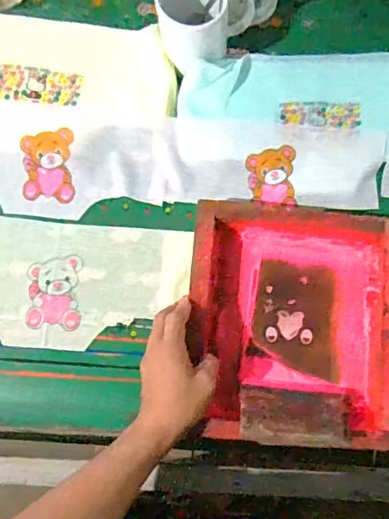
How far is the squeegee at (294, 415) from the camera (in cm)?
52.7
